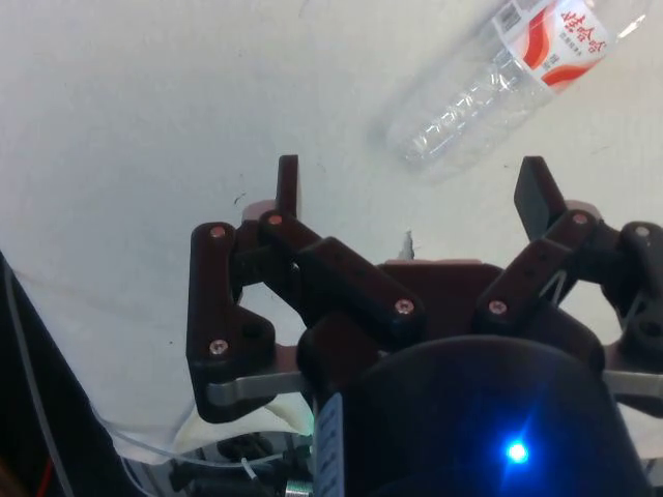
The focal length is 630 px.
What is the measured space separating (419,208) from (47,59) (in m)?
0.311

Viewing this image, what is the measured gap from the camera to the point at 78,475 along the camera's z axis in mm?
1005

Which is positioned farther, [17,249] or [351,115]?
[17,249]

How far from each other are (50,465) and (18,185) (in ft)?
2.143

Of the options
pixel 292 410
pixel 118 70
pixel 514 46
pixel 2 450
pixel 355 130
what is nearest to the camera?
pixel 514 46

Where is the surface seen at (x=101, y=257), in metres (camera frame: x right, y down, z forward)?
(-0.214, -0.003, 0.584)

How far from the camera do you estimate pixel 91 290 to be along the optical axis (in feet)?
2.012

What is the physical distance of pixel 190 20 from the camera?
0.437m

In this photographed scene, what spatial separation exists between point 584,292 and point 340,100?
1.035 feet

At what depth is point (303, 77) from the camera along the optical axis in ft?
1.527

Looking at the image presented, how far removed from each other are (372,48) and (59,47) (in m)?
0.221

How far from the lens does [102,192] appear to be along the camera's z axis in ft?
1.753

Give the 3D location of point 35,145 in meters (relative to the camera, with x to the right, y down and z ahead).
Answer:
(-0.236, -0.091, 0.503)

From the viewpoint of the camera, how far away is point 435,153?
510mm

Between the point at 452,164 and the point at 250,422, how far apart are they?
0.400 m

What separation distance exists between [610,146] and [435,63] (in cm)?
16.3

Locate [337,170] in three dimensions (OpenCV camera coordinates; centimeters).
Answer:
(0.3, -7.4, 52.0)

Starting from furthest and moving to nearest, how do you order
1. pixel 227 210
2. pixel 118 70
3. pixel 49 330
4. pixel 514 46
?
pixel 49 330, pixel 227 210, pixel 118 70, pixel 514 46

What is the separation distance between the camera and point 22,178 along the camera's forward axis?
1.721 ft

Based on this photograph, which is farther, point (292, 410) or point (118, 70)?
point (292, 410)

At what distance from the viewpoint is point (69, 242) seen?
57.2 cm

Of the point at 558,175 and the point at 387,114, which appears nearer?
the point at 387,114

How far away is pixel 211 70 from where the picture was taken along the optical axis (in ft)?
1.516
